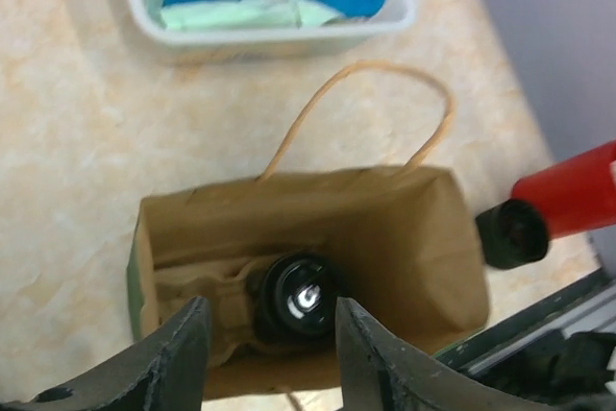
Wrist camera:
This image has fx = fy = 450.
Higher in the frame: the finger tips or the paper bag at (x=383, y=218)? the paper bag at (x=383, y=218)
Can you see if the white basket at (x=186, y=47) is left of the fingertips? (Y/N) Y
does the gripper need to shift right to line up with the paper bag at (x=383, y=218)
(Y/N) Y
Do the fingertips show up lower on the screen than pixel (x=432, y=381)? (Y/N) N
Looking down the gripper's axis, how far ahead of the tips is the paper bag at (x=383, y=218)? 18.3 centimeters
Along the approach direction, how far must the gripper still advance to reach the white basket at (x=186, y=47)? 40.0 centimeters
